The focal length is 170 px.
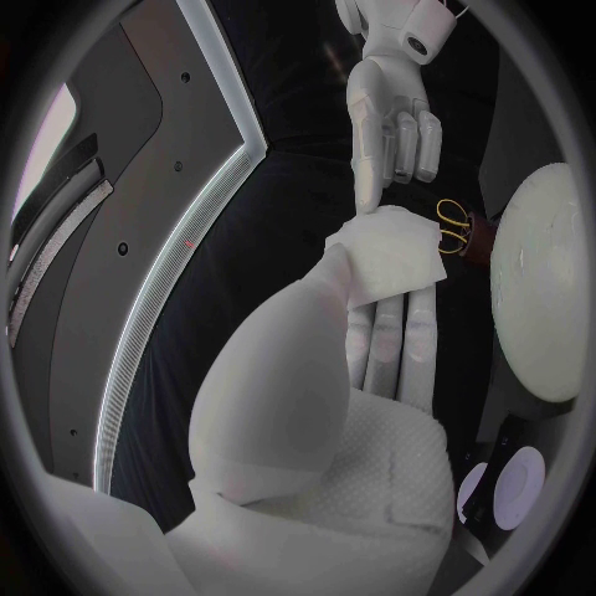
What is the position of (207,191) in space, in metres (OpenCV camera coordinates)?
(-0.759, -0.707, 1.163)

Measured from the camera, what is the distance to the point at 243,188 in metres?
1.303

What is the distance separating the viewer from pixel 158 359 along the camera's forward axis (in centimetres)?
101.3

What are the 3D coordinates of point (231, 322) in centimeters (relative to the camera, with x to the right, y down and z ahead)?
(-36.4, 10.0, 85.0)

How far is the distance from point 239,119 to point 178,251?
1.025 meters

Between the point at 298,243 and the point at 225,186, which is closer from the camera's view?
the point at 298,243

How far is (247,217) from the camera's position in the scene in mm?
1116

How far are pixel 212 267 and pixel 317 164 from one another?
36.99 inches

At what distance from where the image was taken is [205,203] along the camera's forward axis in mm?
1182

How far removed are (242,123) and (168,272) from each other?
1.197m

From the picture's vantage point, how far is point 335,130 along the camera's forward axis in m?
0.956

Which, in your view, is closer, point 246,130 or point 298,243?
point 298,243

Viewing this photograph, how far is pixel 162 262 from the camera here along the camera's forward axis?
42.35 inches

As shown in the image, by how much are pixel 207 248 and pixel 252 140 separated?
89.2 centimetres

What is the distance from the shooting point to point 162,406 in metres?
0.855

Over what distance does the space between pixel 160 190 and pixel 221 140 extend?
1.878 feet

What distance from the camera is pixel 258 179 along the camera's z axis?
1.267 meters

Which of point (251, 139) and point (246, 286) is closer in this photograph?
point (246, 286)

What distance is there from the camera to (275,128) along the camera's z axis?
1.203m

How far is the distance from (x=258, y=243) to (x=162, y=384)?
1.071 metres

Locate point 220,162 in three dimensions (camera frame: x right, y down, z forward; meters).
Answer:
(-0.660, -0.909, 1.132)
